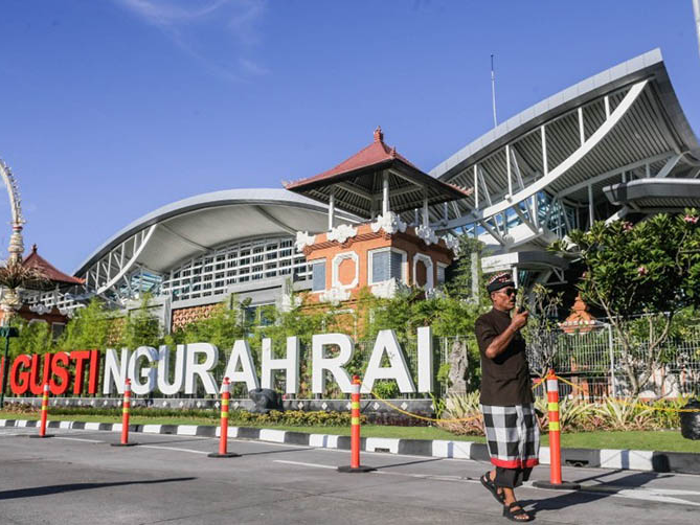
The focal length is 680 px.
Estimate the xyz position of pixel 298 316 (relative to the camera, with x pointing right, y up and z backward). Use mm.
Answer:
(-1684, -1772, -22290)

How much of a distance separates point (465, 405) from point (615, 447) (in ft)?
13.4

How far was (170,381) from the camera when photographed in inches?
907

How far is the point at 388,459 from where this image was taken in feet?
29.8

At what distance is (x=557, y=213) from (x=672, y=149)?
9.01 m

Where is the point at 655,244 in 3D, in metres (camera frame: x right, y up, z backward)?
(6.08, 0.36, -13.34)

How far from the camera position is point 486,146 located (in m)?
33.7

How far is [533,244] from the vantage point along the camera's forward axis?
37514mm

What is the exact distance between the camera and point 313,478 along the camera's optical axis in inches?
265

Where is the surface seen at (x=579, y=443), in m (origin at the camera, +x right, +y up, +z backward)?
(3.25, -2.57, -9.52)

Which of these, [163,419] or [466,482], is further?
[163,419]

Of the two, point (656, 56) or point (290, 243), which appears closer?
point (656, 56)

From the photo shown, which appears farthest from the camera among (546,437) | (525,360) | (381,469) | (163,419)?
(163,419)

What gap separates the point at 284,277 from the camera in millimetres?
40654

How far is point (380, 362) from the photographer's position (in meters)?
16.8

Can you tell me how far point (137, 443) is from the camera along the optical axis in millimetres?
11067

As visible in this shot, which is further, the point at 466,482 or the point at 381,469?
the point at 381,469

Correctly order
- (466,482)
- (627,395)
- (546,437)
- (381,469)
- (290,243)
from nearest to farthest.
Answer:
(466,482), (381,469), (546,437), (627,395), (290,243)

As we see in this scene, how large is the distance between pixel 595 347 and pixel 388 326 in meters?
6.88

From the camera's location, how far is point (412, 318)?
21.4m

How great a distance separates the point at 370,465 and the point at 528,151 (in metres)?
29.5

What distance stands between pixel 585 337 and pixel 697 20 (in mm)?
8005

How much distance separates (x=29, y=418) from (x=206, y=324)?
7.28 meters
